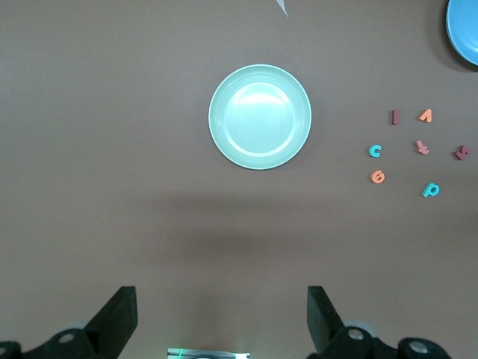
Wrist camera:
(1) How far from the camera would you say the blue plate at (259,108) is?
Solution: 56.7 centimetres
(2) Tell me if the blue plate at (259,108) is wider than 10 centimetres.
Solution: Yes
